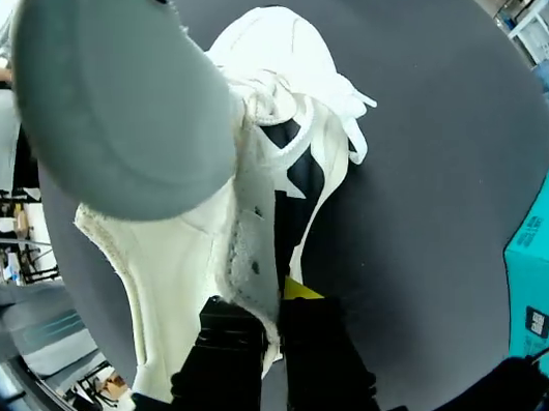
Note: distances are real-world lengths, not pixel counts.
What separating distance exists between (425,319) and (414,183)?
0.14m

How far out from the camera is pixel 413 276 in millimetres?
166

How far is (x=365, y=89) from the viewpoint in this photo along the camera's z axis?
0.17 metres

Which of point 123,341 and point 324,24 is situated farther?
point 123,341

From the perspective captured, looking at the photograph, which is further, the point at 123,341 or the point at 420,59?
the point at 123,341

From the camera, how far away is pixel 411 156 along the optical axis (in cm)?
16.4

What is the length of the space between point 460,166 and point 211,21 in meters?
0.33

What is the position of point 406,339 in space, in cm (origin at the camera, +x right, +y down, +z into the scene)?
(13.9, 14.4, 16.7)

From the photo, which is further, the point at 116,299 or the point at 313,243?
the point at 116,299

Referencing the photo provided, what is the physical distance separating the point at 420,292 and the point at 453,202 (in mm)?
93

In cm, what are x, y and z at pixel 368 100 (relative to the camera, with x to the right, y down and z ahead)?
(8.6, -9.4, 16.8)

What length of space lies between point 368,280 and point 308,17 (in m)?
0.28

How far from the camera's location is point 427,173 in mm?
162

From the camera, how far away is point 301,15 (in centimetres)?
17.5

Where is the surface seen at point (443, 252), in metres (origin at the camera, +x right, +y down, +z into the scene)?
(0.163, 0.047, 0.160)

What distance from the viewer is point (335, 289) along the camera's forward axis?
7.09 inches

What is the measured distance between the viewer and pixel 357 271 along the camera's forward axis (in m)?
0.18

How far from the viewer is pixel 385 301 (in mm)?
172

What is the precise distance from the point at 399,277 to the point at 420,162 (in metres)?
0.11

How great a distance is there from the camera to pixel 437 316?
0.16 meters

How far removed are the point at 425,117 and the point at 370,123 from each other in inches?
2.43
